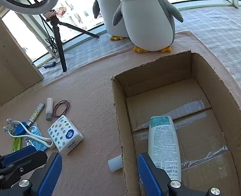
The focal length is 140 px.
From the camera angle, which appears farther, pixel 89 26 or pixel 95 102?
pixel 89 26

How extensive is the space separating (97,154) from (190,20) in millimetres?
522

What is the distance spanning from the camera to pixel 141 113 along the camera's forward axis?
266 millimetres

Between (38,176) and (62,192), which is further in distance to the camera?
(62,192)

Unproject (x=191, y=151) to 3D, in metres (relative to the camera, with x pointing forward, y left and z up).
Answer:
(0.196, -0.114, -0.077)

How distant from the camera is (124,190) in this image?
195 mm

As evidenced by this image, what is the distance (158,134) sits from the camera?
0.206m

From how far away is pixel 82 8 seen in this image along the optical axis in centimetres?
48.2

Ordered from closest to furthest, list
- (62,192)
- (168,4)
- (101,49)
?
(62,192)
(168,4)
(101,49)

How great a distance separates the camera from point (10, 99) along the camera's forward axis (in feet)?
1.756

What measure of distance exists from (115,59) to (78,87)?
13.2 centimetres

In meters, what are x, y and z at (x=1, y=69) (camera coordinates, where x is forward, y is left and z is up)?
(0.436, 0.472, 0.136)

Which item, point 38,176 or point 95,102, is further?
point 95,102

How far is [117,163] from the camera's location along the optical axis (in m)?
0.216

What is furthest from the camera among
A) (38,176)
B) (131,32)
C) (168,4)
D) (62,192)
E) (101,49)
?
(101,49)

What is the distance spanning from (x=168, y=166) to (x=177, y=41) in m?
0.335

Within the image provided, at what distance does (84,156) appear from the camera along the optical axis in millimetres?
254

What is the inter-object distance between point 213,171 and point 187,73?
7.40 inches

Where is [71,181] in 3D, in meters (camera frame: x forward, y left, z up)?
(0.228, 0.089, -0.156)

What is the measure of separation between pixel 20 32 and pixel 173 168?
68.2cm

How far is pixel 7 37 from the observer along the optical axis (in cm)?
36.8

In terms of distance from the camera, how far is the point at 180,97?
25.8cm

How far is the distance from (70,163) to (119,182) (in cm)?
11.1
